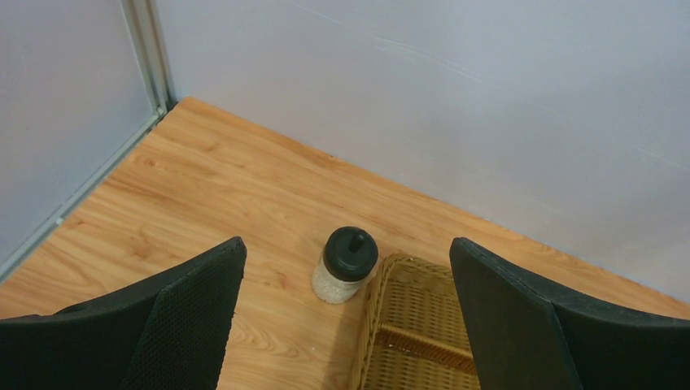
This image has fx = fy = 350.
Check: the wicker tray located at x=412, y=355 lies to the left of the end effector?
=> no
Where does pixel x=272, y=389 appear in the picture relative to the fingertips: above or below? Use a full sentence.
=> Pixel x=272, y=389 appears below the fingertips in the picture.
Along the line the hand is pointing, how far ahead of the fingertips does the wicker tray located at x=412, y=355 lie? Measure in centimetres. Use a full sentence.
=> The remaining forward travel before the fingers are even with the wicker tray located at x=412, y=355 is 5.6 centimetres.
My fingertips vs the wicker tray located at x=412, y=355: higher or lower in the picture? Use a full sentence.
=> In the picture, the fingertips appear higher than the wicker tray located at x=412, y=355.
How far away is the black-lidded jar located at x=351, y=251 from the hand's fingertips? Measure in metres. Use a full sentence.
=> The gap between the jaw tips and the black-lidded jar located at x=351, y=251 is about 0.254 metres.
